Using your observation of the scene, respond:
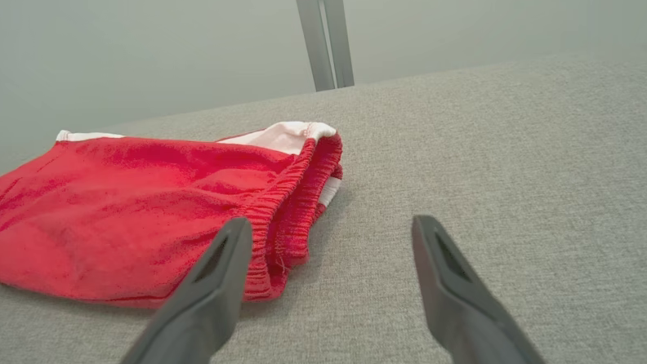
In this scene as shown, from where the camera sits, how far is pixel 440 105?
0.356 meters

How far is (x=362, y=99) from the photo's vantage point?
402 millimetres

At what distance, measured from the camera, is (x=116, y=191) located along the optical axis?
0.843 feet

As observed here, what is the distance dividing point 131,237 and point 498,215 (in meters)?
0.211

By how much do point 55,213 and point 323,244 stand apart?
17.7 centimetres

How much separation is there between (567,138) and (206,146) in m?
0.249

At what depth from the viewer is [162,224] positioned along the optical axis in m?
0.224

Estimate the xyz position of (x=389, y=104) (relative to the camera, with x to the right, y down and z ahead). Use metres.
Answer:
(0.061, -0.072, 0.379)

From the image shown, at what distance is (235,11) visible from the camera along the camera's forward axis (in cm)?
69.2

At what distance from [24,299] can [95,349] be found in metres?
0.080

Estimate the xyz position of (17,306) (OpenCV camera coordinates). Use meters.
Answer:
(-0.194, 0.079, 0.244)

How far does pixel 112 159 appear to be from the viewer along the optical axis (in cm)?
30.1

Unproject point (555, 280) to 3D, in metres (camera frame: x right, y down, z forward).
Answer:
(0.112, 0.048, 0.194)

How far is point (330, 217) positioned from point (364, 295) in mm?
64

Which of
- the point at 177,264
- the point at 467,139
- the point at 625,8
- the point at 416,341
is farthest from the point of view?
the point at 625,8

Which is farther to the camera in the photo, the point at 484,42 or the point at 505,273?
the point at 484,42

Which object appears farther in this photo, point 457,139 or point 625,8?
point 625,8

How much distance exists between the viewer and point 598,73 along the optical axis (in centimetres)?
36.5

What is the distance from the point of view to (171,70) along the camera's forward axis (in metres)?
0.753

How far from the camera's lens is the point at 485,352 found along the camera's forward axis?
0.230ft

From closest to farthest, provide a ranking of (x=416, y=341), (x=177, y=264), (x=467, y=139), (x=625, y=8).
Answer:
(x=416, y=341) < (x=177, y=264) < (x=467, y=139) < (x=625, y=8)

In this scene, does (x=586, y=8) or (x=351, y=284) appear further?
(x=586, y=8)

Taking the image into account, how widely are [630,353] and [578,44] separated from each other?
0.687 metres
